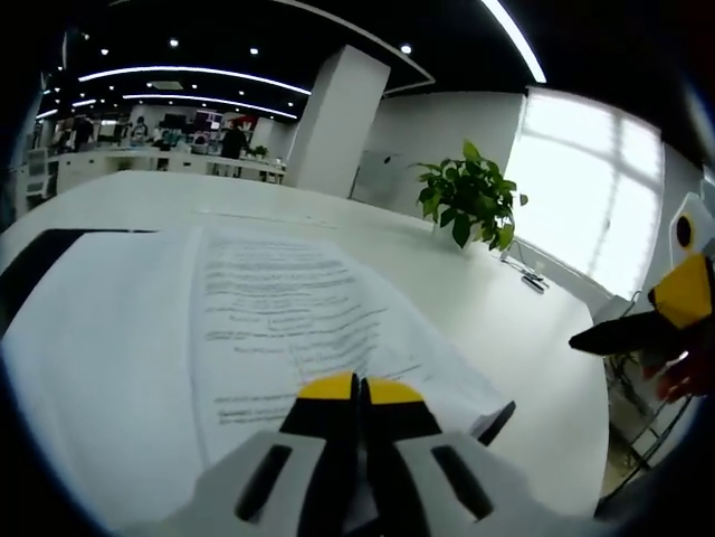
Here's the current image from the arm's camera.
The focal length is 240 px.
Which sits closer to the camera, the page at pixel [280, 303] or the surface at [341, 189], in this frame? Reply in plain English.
The page at pixel [280, 303] sits closer.
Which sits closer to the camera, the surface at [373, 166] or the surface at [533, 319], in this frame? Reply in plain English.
The surface at [533, 319] sits closer.
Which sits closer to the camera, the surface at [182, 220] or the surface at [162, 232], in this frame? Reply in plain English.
The surface at [162, 232] sits closer.
